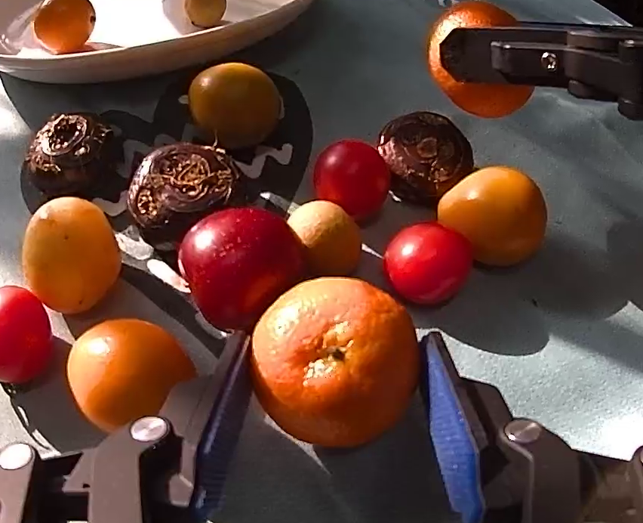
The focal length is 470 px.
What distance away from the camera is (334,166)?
0.172m

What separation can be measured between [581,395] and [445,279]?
67 mm

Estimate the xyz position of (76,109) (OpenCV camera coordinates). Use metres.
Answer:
(-0.130, -0.077, 0.210)

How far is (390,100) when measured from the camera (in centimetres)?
23.6

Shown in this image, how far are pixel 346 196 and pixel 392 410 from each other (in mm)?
87

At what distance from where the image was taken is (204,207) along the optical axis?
0.157 metres

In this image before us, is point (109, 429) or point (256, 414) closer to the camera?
point (109, 429)

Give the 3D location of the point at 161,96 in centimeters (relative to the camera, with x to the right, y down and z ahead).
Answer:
(-8.4, -8.5, 22.1)

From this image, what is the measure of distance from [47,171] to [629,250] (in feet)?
0.858

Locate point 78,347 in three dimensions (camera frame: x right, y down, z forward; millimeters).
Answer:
(-67, 25, 114)

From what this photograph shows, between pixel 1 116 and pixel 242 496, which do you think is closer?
pixel 242 496

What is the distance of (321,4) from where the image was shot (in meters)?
0.297

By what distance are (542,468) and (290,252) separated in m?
0.097

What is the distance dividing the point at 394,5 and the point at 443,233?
0.231 m

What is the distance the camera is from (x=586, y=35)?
3.94 inches

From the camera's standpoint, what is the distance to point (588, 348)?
0.505 ft

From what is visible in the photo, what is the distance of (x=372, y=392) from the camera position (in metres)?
0.107

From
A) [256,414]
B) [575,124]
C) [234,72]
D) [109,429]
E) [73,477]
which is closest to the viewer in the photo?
[73,477]

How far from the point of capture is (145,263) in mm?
166

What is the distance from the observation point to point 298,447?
0.433 feet

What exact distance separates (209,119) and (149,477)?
0.153 meters

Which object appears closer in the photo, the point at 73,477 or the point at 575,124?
the point at 73,477

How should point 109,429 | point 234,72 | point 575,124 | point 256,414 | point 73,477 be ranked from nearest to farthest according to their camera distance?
1. point 73,477
2. point 109,429
3. point 256,414
4. point 234,72
5. point 575,124
